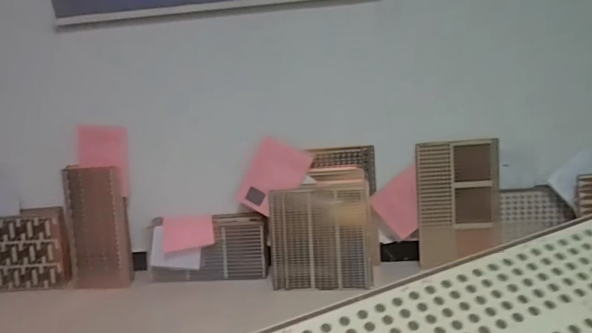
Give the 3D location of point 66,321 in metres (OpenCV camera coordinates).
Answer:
(-0.941, 0.636, 1.807)

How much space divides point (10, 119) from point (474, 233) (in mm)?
2018

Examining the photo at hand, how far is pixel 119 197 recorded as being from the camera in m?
1.759

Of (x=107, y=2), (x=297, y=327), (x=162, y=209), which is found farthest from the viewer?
(x=162, y=209)

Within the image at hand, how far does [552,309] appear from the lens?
15.24 inches

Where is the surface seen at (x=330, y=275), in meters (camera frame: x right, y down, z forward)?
(0.129, 0.406, 1.643)

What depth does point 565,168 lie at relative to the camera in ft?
5.145

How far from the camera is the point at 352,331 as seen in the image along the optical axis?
1.247 feet

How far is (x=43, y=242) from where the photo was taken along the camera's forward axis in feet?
5.899

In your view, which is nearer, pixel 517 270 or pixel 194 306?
pixel 517 270

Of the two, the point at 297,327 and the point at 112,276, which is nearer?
the point at 297,327

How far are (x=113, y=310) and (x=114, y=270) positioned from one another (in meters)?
0.161

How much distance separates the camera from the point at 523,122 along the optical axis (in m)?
1.667

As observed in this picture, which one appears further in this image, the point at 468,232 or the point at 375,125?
the point at 375,125

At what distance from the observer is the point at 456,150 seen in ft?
5.301

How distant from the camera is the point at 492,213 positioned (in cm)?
164.7

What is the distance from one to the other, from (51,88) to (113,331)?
1054 millimetres

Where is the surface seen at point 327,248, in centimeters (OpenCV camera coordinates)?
(11.9, 30.6, 165.3)

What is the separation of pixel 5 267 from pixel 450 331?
6.483 feet

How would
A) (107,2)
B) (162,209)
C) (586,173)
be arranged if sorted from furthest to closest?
(162,209), (107,2), (586,173)

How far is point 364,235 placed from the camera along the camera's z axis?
5.417 ft

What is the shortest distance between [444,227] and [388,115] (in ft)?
1.870

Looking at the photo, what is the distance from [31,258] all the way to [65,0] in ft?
3.394
